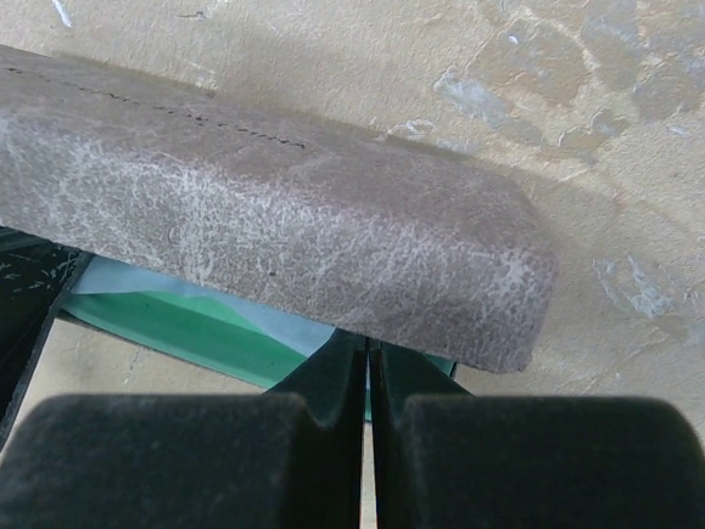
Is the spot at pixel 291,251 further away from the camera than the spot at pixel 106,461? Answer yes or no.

yes

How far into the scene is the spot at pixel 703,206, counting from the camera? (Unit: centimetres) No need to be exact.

13 centimeters

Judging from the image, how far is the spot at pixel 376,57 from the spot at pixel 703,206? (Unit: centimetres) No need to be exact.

10 centimeters

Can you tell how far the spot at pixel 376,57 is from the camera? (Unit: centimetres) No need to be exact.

13 centimeters

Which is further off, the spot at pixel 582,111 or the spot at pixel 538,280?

the spot at pixel 582,111

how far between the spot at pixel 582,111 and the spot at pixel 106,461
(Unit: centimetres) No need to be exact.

13 centimeters

